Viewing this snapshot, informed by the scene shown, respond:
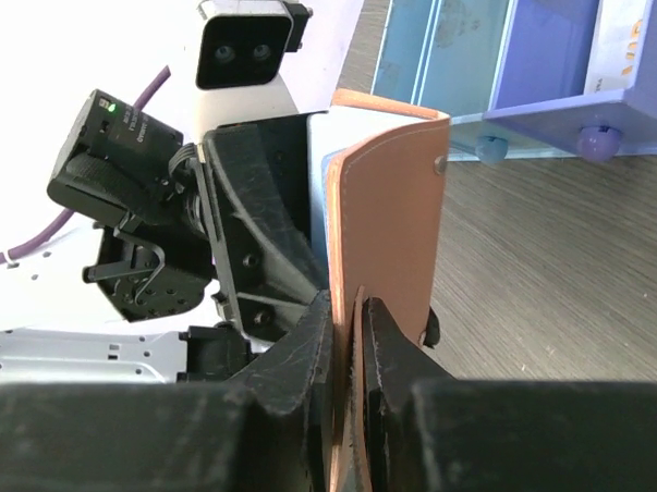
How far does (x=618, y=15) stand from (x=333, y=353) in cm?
24.3

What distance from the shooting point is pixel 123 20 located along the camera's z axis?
1.973ft

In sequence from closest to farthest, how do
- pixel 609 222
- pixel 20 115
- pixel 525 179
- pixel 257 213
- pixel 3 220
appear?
pixel 257 213
pixel 609 222
pixel 525 179
pixel 20 115
pixel 3 220

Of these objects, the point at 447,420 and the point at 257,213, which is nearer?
the point at 447,420

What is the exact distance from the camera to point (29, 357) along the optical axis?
42.2 centimetres

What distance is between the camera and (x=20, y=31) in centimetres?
57.9

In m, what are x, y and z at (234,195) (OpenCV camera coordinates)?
(-0.038, -0.021, 0.199)

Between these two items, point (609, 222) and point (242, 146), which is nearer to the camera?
point (242, 146)

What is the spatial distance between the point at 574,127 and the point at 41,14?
2.036 ft

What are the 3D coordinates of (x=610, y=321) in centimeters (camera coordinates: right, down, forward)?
(14.5, 3.9, 23.0)

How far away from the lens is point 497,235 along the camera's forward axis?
1.031ft

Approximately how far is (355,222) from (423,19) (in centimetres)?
30.7

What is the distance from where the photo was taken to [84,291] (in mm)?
333

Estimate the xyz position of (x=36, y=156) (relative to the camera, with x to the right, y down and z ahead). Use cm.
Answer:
(-38.3, -11.9, 64.4)

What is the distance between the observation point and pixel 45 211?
678 mm

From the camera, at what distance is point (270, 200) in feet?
0.66

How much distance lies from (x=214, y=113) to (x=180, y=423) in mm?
208

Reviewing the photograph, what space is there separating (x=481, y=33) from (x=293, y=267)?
221 mm

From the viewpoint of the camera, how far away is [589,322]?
240 mm

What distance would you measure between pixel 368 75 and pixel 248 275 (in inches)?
15.99

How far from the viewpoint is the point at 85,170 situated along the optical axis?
0.26 meters

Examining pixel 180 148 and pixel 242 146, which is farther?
pixel 180 148

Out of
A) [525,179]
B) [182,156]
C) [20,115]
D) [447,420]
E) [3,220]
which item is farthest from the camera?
[3,220]
